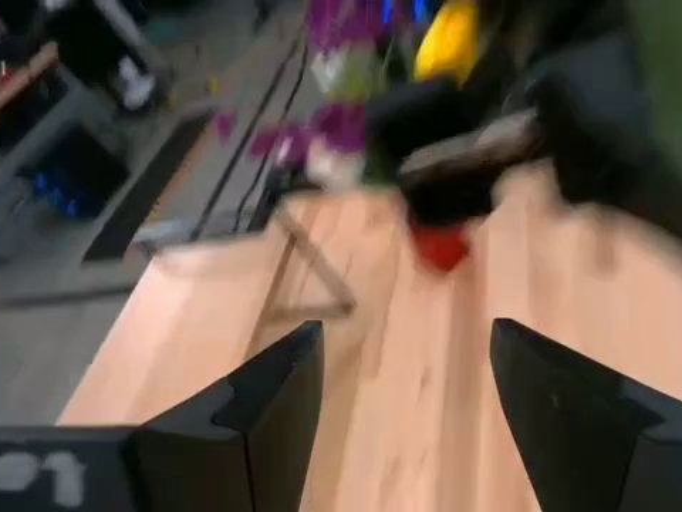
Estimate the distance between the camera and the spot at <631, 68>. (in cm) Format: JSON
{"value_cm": 12.0}
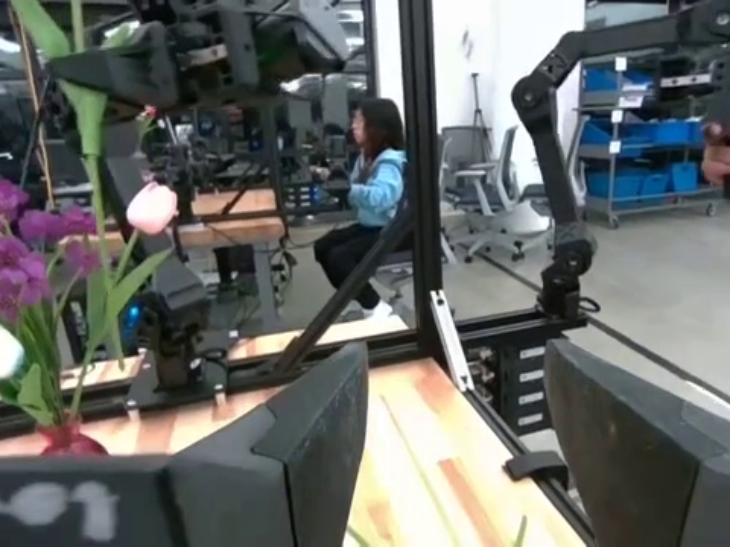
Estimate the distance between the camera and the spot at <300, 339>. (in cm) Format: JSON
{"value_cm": 71.4}
